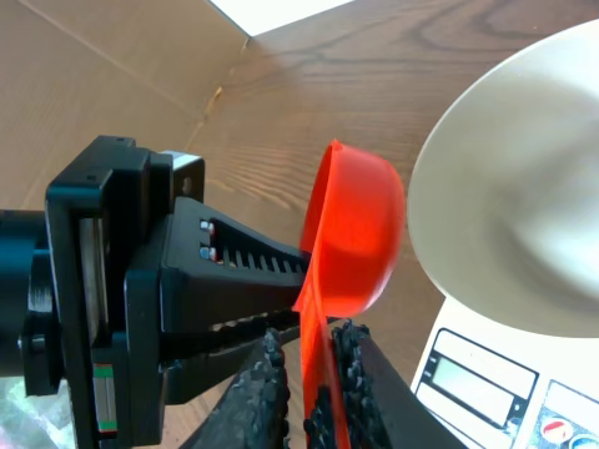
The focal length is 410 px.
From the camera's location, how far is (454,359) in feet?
0.885

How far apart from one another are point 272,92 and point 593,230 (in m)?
0.567

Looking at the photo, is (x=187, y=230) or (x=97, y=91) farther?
(x=97, y=91)

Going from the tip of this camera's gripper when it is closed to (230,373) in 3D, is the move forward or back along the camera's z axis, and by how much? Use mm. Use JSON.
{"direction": "forward", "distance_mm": 44}

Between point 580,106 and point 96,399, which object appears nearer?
point 96,399

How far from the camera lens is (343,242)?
0.425 feet

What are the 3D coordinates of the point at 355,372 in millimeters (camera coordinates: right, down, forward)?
(10, 26, 72)

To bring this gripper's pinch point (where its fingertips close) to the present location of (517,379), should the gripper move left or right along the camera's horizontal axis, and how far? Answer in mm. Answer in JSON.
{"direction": "right", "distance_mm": 129}

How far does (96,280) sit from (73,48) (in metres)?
0.791

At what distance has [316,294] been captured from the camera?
11.1 cm

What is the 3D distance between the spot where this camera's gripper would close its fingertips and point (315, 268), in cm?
3.5

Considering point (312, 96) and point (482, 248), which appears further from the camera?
point (312, 96)

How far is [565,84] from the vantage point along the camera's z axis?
0.765 feet

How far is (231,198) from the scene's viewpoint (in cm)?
63.7

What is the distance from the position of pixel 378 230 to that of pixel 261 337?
5.6cm

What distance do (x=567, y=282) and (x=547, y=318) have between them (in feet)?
0.128

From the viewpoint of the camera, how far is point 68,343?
113 millimetres

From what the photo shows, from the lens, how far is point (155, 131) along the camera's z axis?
83.4 cm

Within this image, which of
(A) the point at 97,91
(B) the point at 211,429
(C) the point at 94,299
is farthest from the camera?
(A) the point at 97,91

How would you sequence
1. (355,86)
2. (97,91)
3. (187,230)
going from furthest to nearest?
(97,91) → (355,86) → (187,230)

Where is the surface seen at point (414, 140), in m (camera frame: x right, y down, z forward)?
(0.116, -0.085, 0.408)

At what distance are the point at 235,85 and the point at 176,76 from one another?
12.0 cm

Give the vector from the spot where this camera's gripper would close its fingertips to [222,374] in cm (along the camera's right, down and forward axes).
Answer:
(-2.6, 1.7, 4.3)

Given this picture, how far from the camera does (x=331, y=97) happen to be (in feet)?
1.818

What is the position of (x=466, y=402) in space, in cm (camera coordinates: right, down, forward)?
(10.6, 11.3, 25.6)

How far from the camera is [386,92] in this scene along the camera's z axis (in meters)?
0.474

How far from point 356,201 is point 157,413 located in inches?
3.70
